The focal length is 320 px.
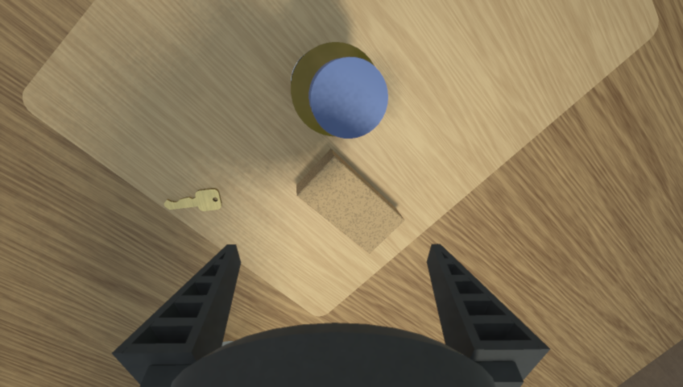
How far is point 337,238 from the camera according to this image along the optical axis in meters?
0.29

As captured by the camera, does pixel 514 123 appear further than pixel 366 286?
No

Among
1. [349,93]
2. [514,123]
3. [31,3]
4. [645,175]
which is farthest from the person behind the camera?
[645,175]

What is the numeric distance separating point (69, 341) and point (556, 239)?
48.5cm

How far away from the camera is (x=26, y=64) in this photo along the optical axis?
212 millimetres

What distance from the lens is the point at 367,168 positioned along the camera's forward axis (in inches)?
10.75

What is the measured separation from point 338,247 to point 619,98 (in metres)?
0.28

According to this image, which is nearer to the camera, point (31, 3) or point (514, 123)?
point (31, 3)

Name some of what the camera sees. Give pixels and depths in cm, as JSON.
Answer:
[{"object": "key", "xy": [199, 201], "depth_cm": 25.9}, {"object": "box", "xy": [349, 201], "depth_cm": 25.4}, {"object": "bottle", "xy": [338, 91], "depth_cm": 12.0}]

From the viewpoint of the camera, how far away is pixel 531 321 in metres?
0.37

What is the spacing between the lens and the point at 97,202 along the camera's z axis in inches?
9.90

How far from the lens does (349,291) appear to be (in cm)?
31.9

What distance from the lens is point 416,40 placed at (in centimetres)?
24.1

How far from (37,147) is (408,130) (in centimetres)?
27.9

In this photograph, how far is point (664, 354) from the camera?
190.6cm

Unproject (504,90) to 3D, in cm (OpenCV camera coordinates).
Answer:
(13.5, -8.5, 26.5)

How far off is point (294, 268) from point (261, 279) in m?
0.03

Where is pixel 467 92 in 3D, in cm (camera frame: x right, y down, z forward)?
(10.3, -8.3, 26.1)
